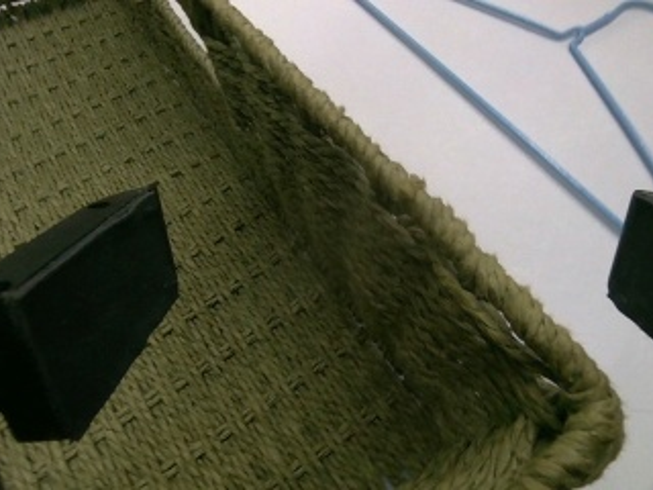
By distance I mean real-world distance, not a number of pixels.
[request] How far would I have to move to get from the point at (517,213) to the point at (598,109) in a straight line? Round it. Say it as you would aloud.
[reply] Eleven centimetres.
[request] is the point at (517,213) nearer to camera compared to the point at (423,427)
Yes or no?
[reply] No.
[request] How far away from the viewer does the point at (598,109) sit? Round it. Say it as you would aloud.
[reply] Twenty-seven centimetres.
